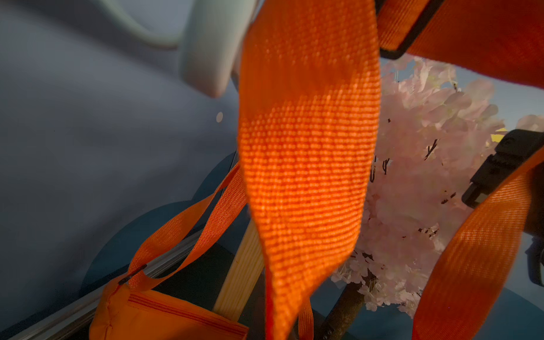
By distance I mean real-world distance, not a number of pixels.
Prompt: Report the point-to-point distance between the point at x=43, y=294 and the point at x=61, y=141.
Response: 21.8 centimetres

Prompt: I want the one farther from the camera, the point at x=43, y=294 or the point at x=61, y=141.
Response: The point at x=43, y=294

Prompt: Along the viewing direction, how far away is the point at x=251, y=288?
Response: 29.9 centimetres

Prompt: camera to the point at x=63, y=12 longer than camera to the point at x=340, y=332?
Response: No

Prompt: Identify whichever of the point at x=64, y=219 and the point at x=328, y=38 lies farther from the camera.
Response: The point at x=64, y=219

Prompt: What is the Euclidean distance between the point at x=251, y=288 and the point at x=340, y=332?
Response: 32.9 centimetres

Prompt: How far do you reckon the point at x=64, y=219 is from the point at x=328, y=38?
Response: 37.0 centimetres

